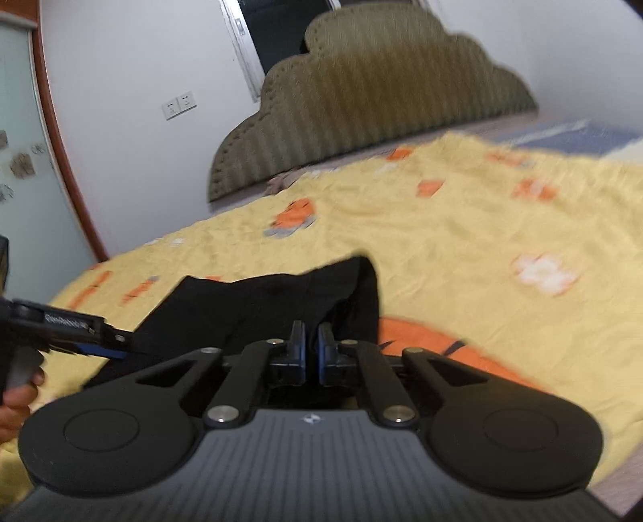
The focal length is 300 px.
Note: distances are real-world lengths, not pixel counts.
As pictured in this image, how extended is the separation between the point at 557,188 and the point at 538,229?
17.0 cm

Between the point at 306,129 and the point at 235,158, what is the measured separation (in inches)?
14.31

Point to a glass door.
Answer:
(23, 201)

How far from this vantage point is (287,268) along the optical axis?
1.265ft

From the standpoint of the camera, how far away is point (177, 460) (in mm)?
41

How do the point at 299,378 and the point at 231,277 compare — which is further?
the point at 231,277

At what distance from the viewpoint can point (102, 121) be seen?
119.6cm

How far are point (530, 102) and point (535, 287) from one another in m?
1.980

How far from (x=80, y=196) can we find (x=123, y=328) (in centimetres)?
145.7

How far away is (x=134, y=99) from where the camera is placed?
1193mm

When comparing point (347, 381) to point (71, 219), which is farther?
point (71, 219)

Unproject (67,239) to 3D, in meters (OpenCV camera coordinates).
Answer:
(-1.316, -0.115, 1.199)

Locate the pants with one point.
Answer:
[262,304]

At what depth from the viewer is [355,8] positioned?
1.114 m

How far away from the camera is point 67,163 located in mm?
1212

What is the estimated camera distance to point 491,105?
4.452 ft

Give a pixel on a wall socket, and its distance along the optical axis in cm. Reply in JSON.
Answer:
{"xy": [179, 105], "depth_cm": 124.7}

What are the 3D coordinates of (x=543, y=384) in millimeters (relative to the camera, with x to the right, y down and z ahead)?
(137, 74, 129)

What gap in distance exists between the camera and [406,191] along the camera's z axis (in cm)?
49.9

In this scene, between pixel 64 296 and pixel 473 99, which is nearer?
pixel 64 296
